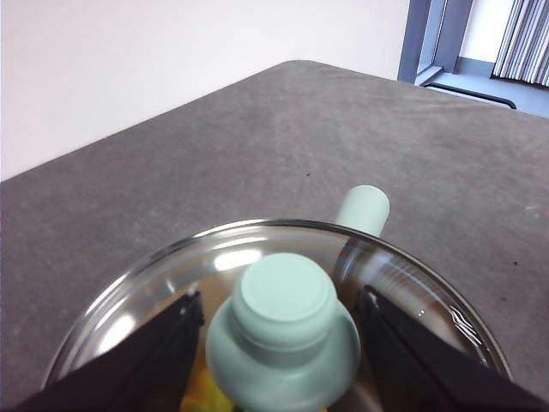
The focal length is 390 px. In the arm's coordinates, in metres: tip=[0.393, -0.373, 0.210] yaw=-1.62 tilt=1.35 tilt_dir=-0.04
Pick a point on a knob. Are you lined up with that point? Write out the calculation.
Knob: pixel (283, 338)
Spot straight below the gripper: (284, 299)
Error right in the picture ≈ 0.000 m
Error up in the picture ≈ -0.027 m
Picture right, in the arm's axes = (cos(yaw), sin(yaw)) = (cos(-1.62), sin(-1.62)) = (-0.049, -0.999)
Picture up, in the arm's axes = (-sin(yaw), cos(yaw)) = (0.999, -0.049)
Move = error right × picture right + error up × picture up = 0.000 × (-0.049, -0.999) + (-0.027) × (0.999, -0.049) = (-0.027, 0.001) m
New position = tip + move = (0.393, -0.373) + (-0.027, 0.001) = (0.366, -0.372) m
Distance to move = √((-0.027)² + 0.001²) = 0.027 m
Lined up (within 0.02 m)? 0.027 ≥ 0.02, so no
